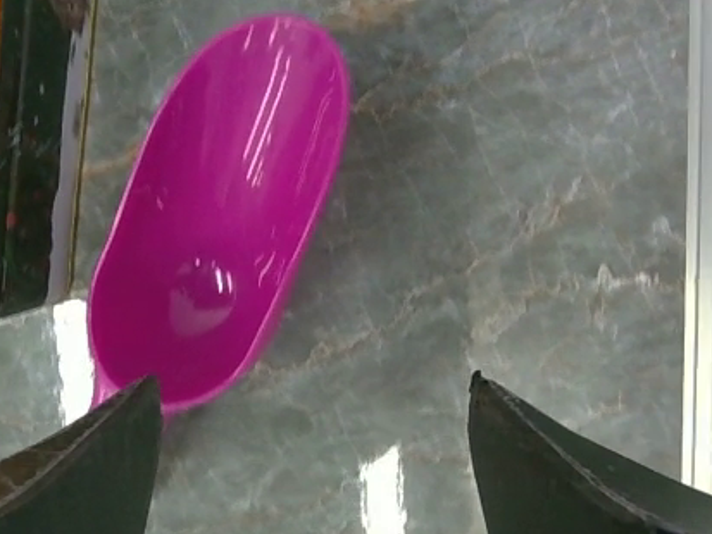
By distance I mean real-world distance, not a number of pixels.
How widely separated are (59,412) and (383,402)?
122 millimetres

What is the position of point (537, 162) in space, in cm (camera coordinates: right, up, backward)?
(6.2, 3.6, -23.7)

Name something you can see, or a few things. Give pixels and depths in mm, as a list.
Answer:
- magenta scoop (221, 204): 215 mm

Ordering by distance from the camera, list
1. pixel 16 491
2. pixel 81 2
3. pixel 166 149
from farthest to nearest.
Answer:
pixel 81 2
pixel 166 149
pixel 16 491

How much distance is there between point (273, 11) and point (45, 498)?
192 mm

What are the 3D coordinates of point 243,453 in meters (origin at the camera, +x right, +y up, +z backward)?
(-0.042, -0.070, -0.246)

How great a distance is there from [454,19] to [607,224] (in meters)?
0.088

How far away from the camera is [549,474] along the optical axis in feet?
0.326

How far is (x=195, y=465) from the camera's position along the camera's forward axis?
246 millimetres

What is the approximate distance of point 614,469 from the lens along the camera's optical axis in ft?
0.315

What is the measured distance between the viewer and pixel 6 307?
0.202 m

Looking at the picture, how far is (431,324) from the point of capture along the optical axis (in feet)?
0.792

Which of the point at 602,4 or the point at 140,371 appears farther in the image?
the point at 602,4

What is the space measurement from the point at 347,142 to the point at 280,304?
0.228 ft

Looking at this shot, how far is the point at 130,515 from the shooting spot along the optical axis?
0.124 meters

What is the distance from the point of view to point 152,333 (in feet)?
0.711

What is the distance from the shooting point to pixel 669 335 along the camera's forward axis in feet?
0.786

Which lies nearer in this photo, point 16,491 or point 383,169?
point 16,491
